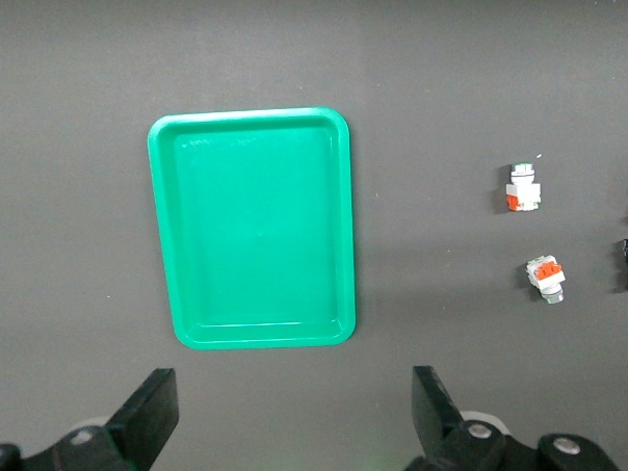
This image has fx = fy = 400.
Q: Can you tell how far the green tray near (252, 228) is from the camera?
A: Approx. 57.9 cm.
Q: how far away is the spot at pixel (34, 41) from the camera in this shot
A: Approx. 53.7 cm.
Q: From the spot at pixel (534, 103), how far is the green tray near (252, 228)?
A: Approx. 42.1 cm.
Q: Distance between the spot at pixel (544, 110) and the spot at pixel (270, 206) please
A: Approx. 39.2 cm.
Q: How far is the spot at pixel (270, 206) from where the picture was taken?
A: Approx. 57.1 cm.
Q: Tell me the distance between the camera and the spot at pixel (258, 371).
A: Approx. 62.7 cm.
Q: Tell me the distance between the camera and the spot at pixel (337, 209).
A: Approx. 54.9 cm.
